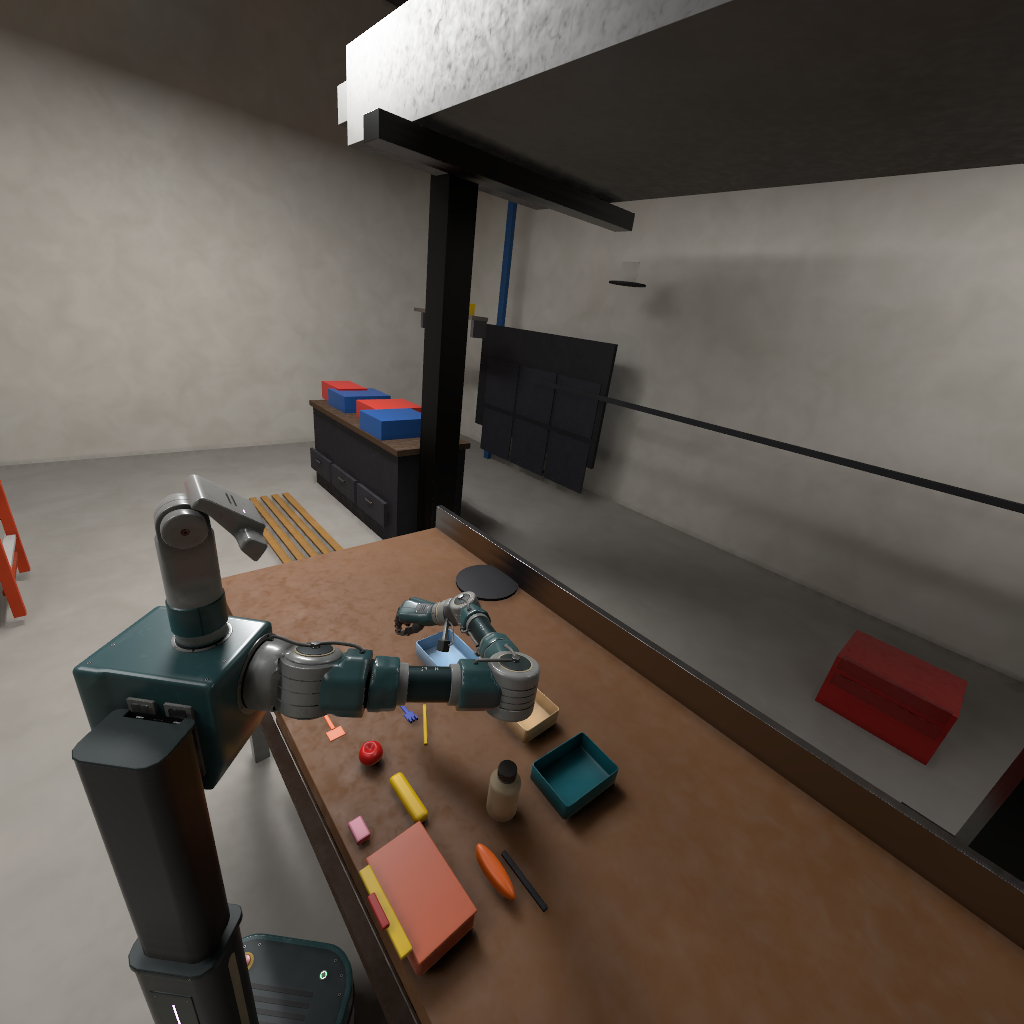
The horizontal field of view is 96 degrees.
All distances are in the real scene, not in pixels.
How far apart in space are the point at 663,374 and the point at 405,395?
397.7 cm

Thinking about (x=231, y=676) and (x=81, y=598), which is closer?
(x=231, y=676)

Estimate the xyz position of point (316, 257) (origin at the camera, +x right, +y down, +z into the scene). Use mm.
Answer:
(-2402, -3126, 5628)

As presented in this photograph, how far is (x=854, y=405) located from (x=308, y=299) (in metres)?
5.97

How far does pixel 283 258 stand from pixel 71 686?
4992 mm

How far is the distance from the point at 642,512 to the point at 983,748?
10.719ft

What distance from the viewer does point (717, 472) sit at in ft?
15.14

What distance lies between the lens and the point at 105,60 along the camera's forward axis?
4.01 meters

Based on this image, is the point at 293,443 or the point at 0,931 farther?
the point at 293,443

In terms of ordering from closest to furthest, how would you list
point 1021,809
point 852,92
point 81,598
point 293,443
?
point 852,92 < point 1021,809 < point 81,598 < point 293,443

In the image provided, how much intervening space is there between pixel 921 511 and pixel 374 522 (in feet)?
14.46

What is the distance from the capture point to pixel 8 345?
13.958ft

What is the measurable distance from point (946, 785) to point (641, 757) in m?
2.35

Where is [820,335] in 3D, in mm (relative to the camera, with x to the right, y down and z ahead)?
(2539, -1453, 3771)

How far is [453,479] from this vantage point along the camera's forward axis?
3676 mm

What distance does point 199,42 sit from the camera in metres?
4.34

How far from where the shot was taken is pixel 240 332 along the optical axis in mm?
5400

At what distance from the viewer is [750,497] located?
4418mm

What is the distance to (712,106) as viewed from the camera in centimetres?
158.1

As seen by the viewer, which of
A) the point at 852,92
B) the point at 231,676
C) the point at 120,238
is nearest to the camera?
the point at 231,676

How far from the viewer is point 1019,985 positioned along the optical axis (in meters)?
0.86

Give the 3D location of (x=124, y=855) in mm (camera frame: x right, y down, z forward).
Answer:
(-545, 483, 644)

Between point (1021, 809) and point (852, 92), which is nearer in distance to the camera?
point (852, 92)
